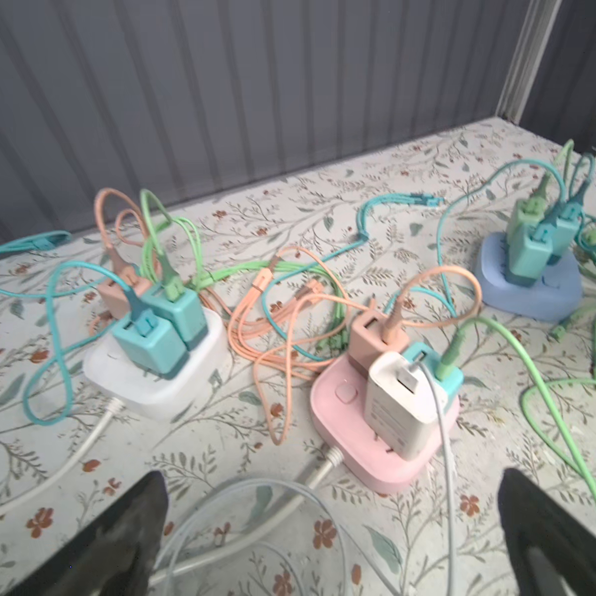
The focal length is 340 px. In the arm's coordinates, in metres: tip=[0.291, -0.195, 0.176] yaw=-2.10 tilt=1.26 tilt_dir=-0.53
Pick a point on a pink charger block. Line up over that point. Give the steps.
Pink charger block: pixel (338, 390)
Going straight down, the gripper lands at: (334, 585)
Error right in the picture ~ 0.006 m
Error up in the picture ~ 0.110 m
Picture right, in the arm's axes = (cos(yaw), sin(yaw)) = (cos(-2.10), sin(-2.10)) = (-0.505, -0.863)
Picture up, in the arm's axes = (-sin(yaw), cos(yaw)) = (0.863, -0.505)
Move = error right * picture right + error up * picture up = 0.006 * (-0.505, -0.863) + 0.110 * (0.863, -0.505) = (0.092, -0.061) m
New position = tip + move = (0.291, -0.195) + (0.092, -0.061) = (0.383, -0.256) m
Distance to move = sqrt(0.092**2 + (-0.061)**2) = 0.110 m
Lined up to begin with (within 0.02 m)? 0.110 >= 0.02, so no
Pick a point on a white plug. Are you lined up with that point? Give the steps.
White plug: pixel (398, 404)
Going straight down, the gripper lands at: (334, 585)
Error right in the picture ~ 0.040 m
Error up in the picture ~ 0.067 m
Picture right, in the arm's axes = (cos(yaw), sin(yaw)) = (cos(-2.10), sin(-2.10)) = (-0.505, -0.863)
Picture up, in the arm's axes = (-sin(yaw), cos(yaw)) = (0.863, -0.505)
Move = error right * picture right + error up * picture up = 0.040 * (-0.505, -0.863) + 0.067 * (0.863, -0.505) = (0.038, -0.068) m
New position = tip + move = (0.291, -0.195) + (0.038, -0.068) = (0.329, -0.263) m
Distance to move = sqrt(0.038**2 + (-0.068)**2) = 0.078 m
Lined up (within 0.02 m)? 0.078 >= 0.02, so no
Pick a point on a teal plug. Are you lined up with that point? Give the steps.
Teal plug: pixel (183, 313)
Going straight down, the gripper lands at: (334, 585)
Error right in the picture ~ -0.113 m
Error up in the picture ~ 0.148 m
Picture right, in the arm's axes = (cos(yaw), sin(yaw)) = (cos(-2.10), sin(-2.10)) = (-0.505, -0.863)
Picture up, in the arm's axes = (-sin(yaw), cos(yaw)) = (0.863, -0.505)
Move = error right * picture right + error up * picture up = -0.113 * (-0.505, -0.863) + 0.148 * (0.863, -0.505) = (0.185, 0.023) m
New position = tip + move = (0.291, -0.195) + (0.185, 0.023) = (0.476, -0.172) m
Distance to move = sqrt(0.185**2 + 0.023**2) = 0.186 m
Lined up (within 0.02 m)? 0.186 >= 0.02, so no
